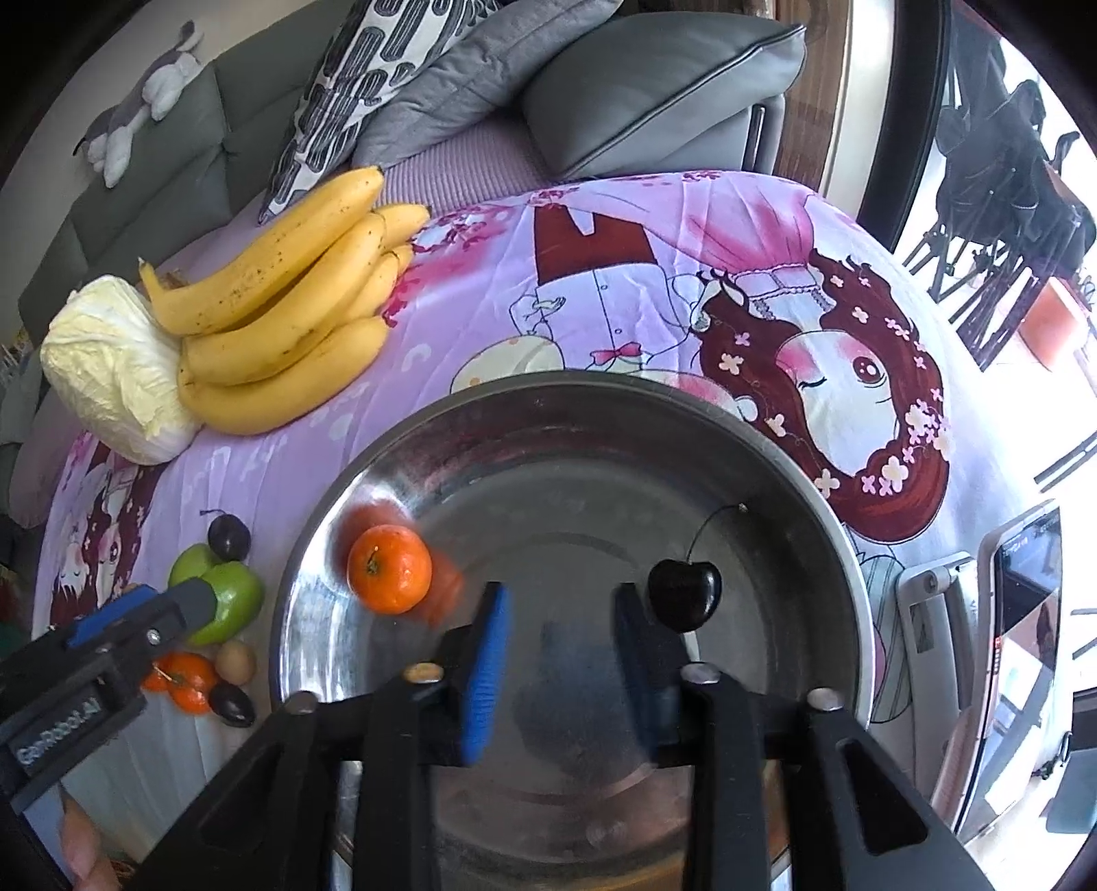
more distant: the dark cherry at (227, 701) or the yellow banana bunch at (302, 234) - The yellow banana bunch
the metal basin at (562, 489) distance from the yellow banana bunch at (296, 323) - 18 centimeters
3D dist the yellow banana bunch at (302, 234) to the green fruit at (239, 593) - 20 centimeters
